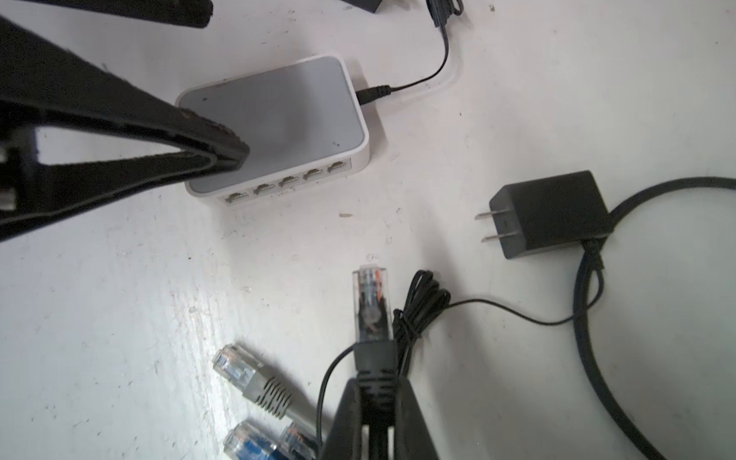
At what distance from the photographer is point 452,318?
0.16m

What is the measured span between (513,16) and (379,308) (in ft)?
0.80

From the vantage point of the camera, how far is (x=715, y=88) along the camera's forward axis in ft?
0.64

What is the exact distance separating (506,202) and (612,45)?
6.60 inches

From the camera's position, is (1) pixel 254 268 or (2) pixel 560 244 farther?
(1) pixel 254 268

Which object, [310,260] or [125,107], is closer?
[125,107]

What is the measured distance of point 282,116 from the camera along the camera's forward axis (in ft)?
0.55

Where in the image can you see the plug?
(370, 303)

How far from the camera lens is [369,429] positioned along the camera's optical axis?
0.269 ft

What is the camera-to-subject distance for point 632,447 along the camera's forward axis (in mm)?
139

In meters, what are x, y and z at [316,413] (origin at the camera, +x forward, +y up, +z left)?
(0.147, -0.087, 0.026)

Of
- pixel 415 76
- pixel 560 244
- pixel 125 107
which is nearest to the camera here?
pixel 125 107

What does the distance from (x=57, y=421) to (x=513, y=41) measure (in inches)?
13.71

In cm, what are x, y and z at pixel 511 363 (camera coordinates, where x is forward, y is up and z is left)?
(15.0, -6.7, -7.6)

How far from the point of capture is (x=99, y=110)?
75 millimetres

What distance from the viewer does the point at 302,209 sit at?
0.576ft

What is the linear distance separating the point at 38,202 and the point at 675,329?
0.28 meters

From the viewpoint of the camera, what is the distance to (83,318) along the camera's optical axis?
0.16 meters
